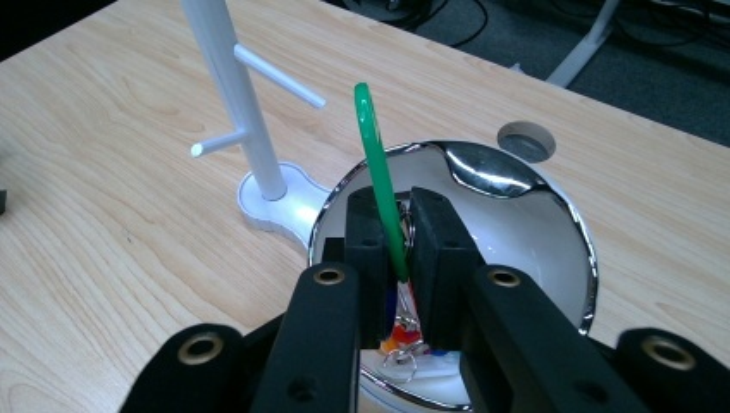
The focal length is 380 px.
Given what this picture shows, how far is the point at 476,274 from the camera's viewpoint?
0.240 ft

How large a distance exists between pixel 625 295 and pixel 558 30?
149.0 centimetres

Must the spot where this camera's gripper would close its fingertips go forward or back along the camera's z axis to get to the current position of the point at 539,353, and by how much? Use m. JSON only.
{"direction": "back", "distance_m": 0.060}

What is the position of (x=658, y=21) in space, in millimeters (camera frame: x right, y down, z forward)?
(1112, -699, 1405)

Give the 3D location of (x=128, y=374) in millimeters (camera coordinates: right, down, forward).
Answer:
(-151, 108, 238)

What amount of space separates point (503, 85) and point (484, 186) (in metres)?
0.244

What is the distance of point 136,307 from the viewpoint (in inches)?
10.33

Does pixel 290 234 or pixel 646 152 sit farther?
pixel 646 152

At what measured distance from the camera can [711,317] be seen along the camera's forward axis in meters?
0.237

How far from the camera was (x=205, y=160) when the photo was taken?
33.4cm

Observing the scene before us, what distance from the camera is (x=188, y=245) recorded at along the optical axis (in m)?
0.288

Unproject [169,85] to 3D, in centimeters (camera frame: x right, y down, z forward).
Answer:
(-20.8, -12.9, 39.7)

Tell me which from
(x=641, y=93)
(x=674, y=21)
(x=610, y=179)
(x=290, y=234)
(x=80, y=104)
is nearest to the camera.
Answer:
(x=290, y=234)

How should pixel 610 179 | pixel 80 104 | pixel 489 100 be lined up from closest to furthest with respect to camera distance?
pixel 610 179 → pixel 489 100 → pixel 80 104

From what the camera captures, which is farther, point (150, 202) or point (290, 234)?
point (150, 202)

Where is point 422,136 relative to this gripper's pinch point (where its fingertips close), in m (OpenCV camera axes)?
(0.043, -0.069, 0.223)

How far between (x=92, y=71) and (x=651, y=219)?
563 millimetres

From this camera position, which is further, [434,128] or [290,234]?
[434,128]

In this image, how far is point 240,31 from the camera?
44.2cm

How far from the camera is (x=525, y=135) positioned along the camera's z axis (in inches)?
13.61

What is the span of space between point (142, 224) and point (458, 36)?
142.3 centimetres

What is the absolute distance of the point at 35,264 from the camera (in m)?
0.287

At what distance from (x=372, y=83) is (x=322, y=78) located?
0.174 feet

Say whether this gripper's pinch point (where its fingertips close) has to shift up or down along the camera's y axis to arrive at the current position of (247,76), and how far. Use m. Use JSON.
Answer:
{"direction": "up", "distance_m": 0.079}

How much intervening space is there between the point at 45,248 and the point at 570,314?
14.46 inches

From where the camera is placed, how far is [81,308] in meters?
0.264

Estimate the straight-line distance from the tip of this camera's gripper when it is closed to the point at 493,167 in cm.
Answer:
7.5
